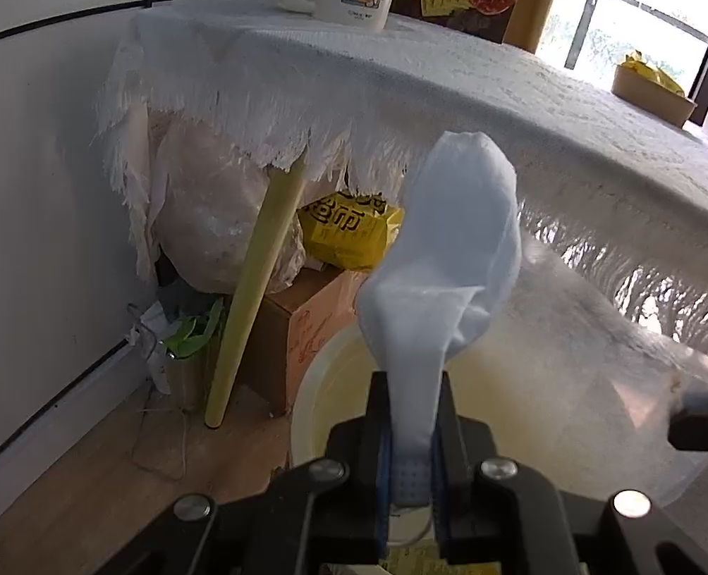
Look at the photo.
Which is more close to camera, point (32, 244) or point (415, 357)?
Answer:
Point (415, 357).
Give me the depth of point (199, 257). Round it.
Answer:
65 centimeters.
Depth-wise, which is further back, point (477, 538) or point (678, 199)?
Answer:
Point (678, 199).
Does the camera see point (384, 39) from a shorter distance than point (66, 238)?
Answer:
Yep.
